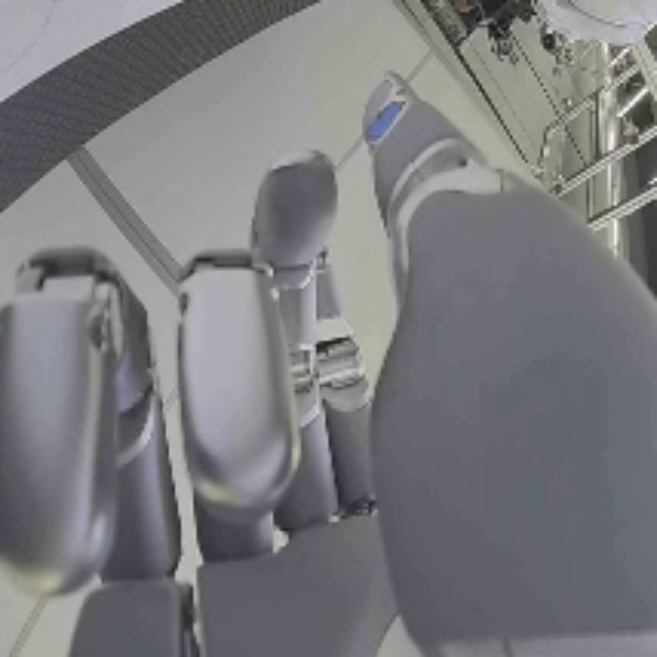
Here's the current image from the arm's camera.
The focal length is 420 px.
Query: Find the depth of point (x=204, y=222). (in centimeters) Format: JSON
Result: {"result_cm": 116.2}
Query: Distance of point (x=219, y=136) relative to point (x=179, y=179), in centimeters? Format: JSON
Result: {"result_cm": 16.0}
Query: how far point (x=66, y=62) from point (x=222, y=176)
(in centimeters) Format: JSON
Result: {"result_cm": 98.0}
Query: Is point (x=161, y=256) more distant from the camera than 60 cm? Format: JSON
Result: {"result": true}
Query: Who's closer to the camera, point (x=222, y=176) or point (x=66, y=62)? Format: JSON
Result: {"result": "point (x=66, y=62)"}
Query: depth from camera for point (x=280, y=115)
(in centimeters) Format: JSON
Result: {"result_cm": 123.7}
